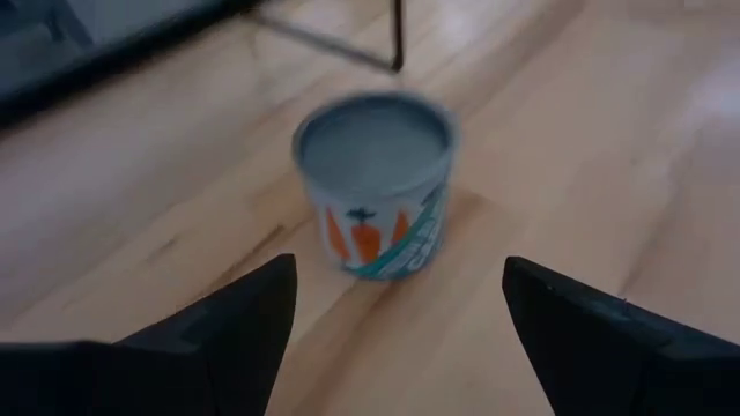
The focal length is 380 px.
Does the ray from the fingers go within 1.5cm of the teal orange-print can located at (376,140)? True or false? false
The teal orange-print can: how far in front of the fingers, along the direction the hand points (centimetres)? 5.3
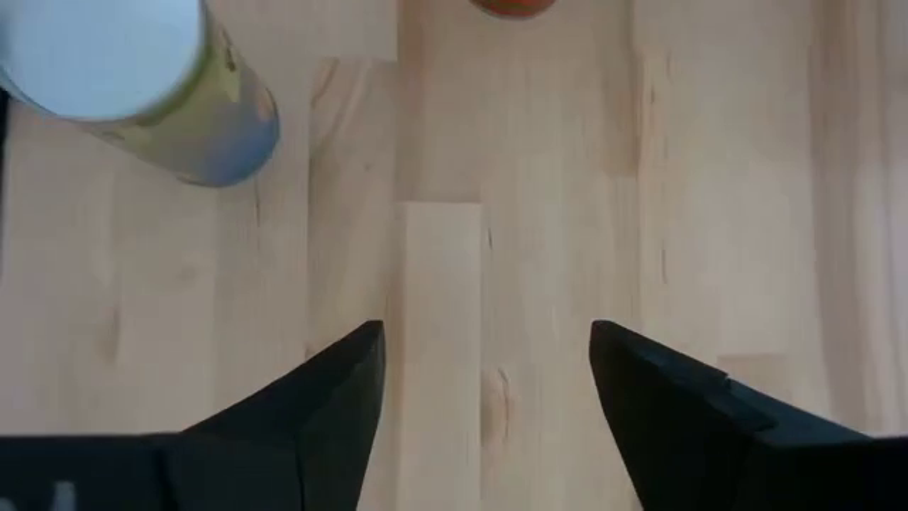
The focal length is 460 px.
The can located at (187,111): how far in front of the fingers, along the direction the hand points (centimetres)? 7.5
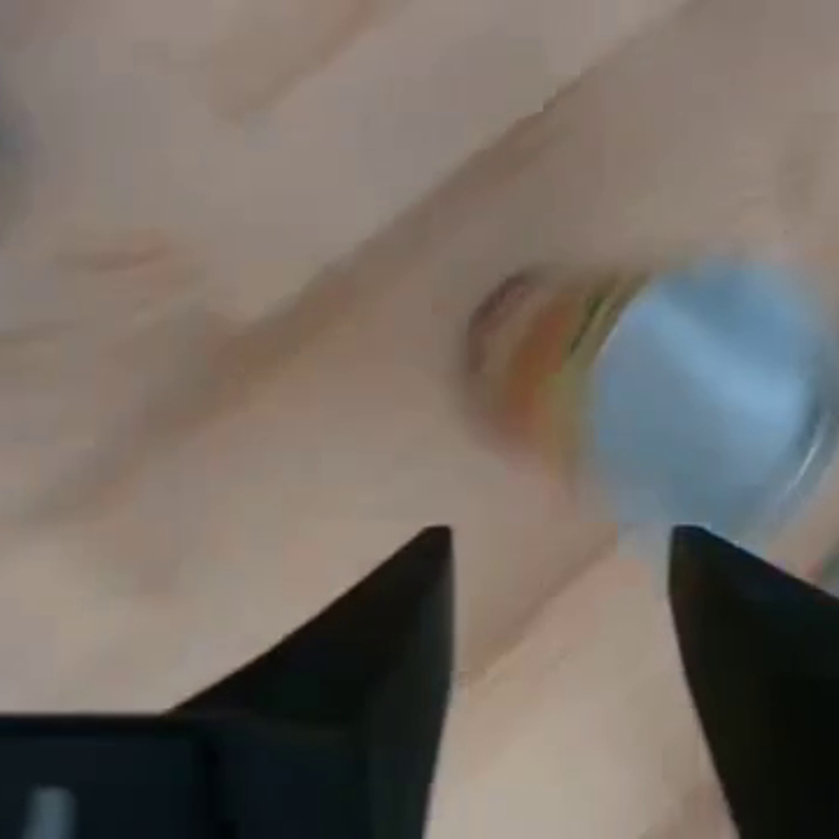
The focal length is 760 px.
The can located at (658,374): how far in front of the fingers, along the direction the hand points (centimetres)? 16.4
